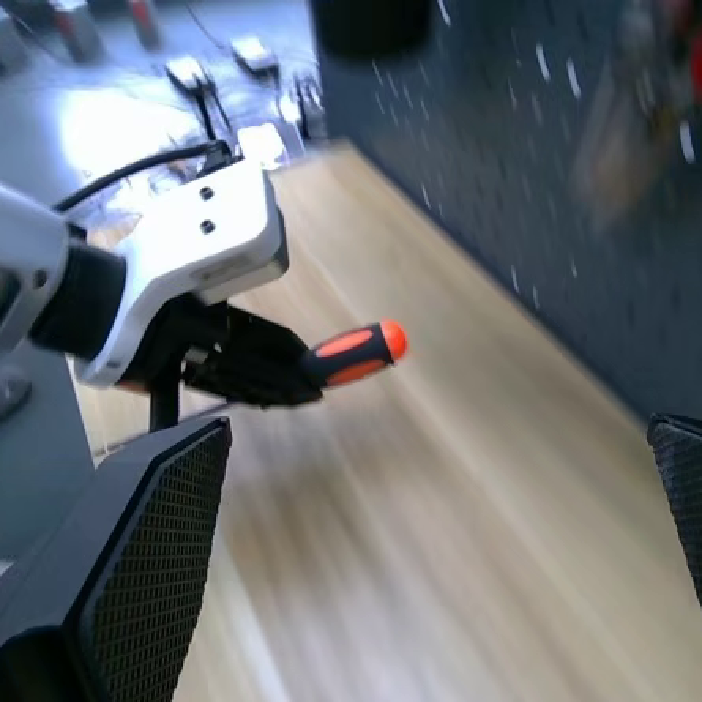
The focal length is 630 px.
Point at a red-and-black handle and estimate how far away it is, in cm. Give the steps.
Position in the image: (358, 354)
Edge pixels: (308, 373), (403, 335)
Span in pixels = √((403 - 308)² + (373 - 335)²) = 102 px
Actual span ≈ 5.2 cm
Depth = focal length · actual span / span in pixels = 630 · 5.2 / 102 = 32.1 cm
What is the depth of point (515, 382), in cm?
38.3
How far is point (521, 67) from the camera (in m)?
0.322
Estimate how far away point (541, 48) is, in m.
0.302
